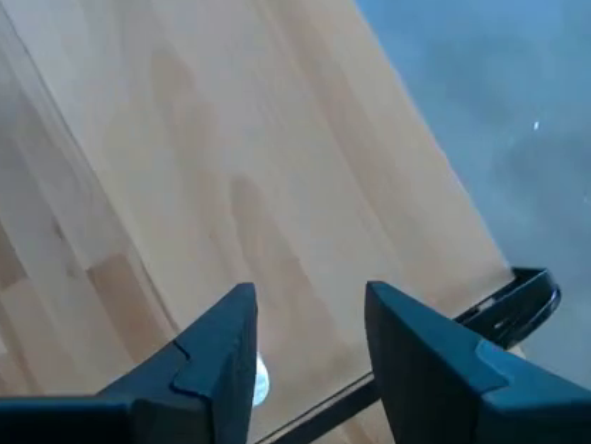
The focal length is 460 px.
### Give me the direct distance from the spot at [227, 21] to the spot at [475, 173].
[A] 231.4 centimetres [B] 446.1 centimetres [C] 120.0 centimetres
[C]

### Looking at this photo, is the spot at [16, 248] or the spot at [34, 34] farther from where the picture was taken?
[A] the spot at [16, 248] [B] the spot at [34, 34]
[A]

### 100 centimetres — is the spot at [554, 90] closer than that to the camera?
[A] Yes [B] No
[B]

### depth from camera for the spot at [227, 21]
[A] 28.6 centimetres [B] 20.3 centimetres
[A]

